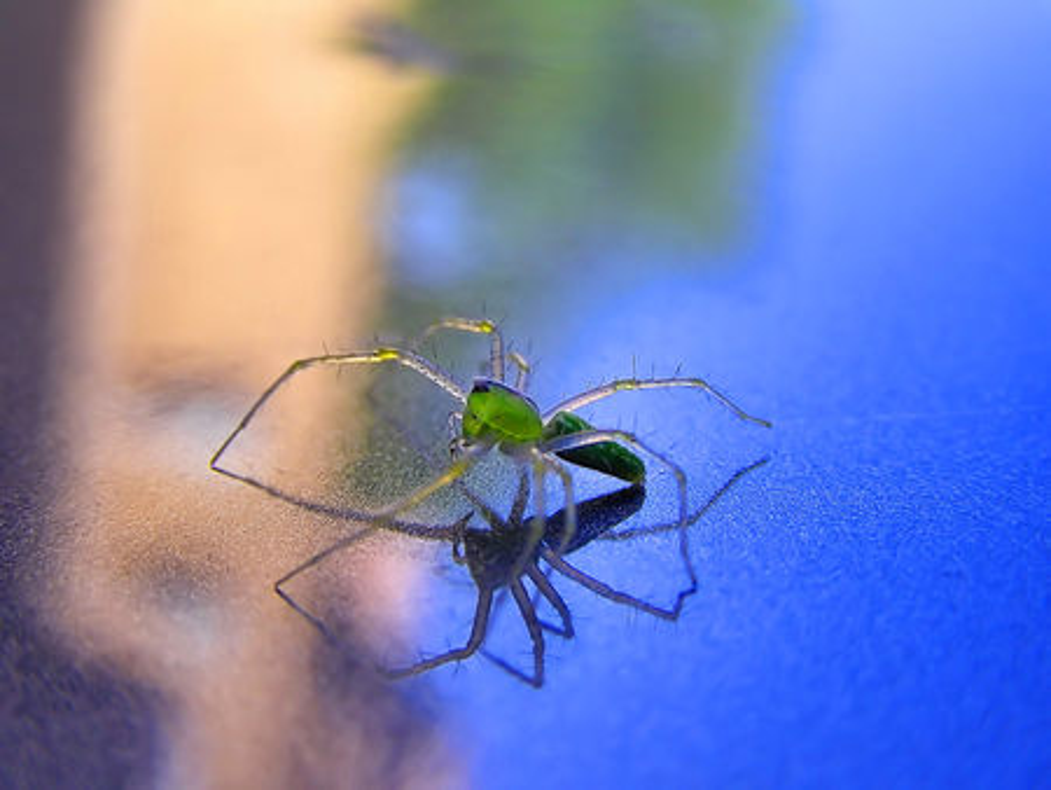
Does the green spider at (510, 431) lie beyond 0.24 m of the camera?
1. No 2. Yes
1

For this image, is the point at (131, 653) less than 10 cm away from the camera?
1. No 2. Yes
2

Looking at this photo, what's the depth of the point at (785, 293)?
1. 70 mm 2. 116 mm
2

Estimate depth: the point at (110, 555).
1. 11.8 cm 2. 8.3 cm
2

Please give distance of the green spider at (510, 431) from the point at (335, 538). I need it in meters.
0.017 m.

